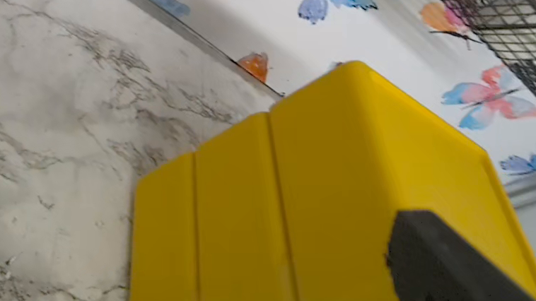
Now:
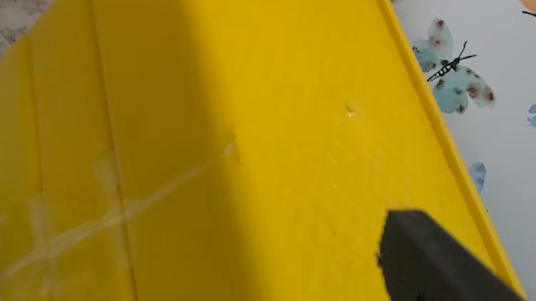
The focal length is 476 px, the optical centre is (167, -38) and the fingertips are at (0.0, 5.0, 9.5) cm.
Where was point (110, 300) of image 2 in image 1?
out of view
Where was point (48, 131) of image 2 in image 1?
[211, 236]
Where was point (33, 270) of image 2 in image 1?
out of view
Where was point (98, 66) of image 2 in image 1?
[275, 185]
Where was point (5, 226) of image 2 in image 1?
out of view
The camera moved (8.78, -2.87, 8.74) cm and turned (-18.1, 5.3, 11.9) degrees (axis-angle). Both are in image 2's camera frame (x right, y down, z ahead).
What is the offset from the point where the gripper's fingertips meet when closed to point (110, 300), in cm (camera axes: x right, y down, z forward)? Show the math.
Same point in image 1: out of view, so can't triangulate
Depth by eye: about 20.7 cm
Right of the camera: about -2.5 cm
Down from the camera: about 13.8 cm
Offset = (right, down, depth) - fingertips = (-2.5, 13.8, 20.7) - (0.0, 5.0, 9.5) = (-2.5, 8.8, 11.2) cm
Between the fingers? no
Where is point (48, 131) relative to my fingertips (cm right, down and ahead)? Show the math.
Same point in image 1: (211, 236)
Lens distortion: small
Without the rotation = (211, 236) rotated by (18.1, -5.3, -11.9) degrees = (199, 53)
Parallax in x = 199 - 48 = 151 px
Pixels from centre = 199 - 167 = 32 px
Depth = (focal length * move right - pixels from centre * move ahead) / parallax = (476 * 8.78 - 32 * 8.74) / 151 = (4179.28 - 279.68) / 151 = 3899.6 / 151 = 25.8 cm
Right of the camera: about -6.4 cm
Down from the camera: about 8.6 cm
Offset = (right, down, depth) - fingertips = (-6.4, 8.6, 25.8) - (0.0, 5.0, 9.5) = (-6.4, 3.6, 16.3) cm
Between the fingers? no
